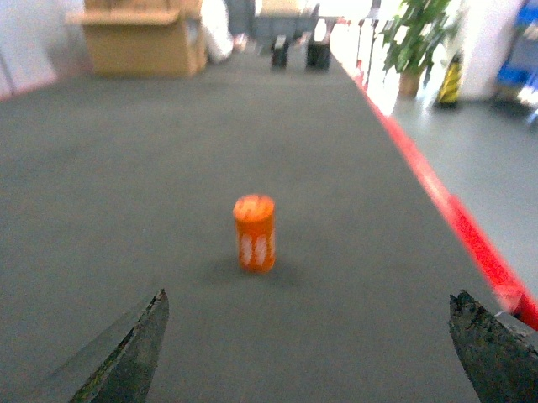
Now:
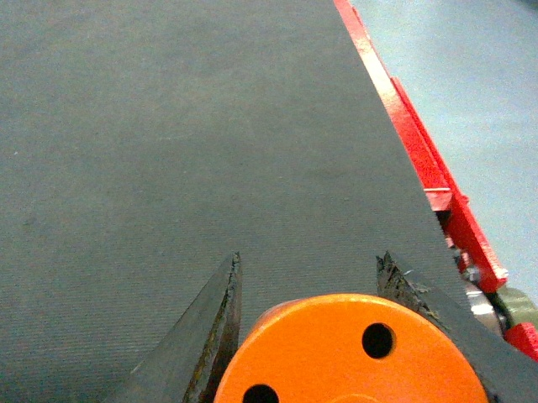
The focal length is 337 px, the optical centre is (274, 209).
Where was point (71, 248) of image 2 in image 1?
[190, 304]
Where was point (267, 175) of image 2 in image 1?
[348, 264]
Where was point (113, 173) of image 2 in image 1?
[221, 250]
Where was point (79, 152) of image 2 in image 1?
[194, 232]
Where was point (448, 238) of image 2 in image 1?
hidden
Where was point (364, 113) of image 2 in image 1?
[430, 222]
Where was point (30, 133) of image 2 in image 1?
[157, 215]
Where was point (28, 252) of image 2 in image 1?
hidden
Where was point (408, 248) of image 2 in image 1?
hidden
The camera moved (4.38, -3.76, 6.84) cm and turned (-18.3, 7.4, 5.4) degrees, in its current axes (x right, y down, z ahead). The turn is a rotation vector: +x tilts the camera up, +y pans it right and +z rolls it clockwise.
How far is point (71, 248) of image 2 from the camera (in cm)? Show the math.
Same point in image 1: (190, 304)
Lens distortion: small
Corrected for the turn = (190, 304) rotated by (18.3, -7.4, -5.4) degrees = (151, 205)
Parallax in x = 151 - 71 = 80 px
Pixels from centre = 151 - 274 = -123 px
Depth = (focal length · move right - pixels from centre · move ahead) / parallax = (337 · 4.38 - (-123) · 6.84) / 80 = (1476.06 - (-841.32)) / 80 = 2317.38 / 80 = 29.0 cm
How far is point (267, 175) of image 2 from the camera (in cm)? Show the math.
Same point in image 1: (348, 264)
Lens distortion: small
Corrected for the turn = (348, 264) rotated by (18.3, -7.4, -5.4) degrees = (303, 150)
Parallax in x = 303 - 267 = 36 px
Pixels from centre = 303 - 274 = 29 px
Depth = (focal length · move right - pixels from centre · move ahead) / parallax = (337 · 4.38 - 29 · 6.84) / 36 = (1476.06 - 198.36) / 36 = 1277.7 / 36 = 35.5 cm
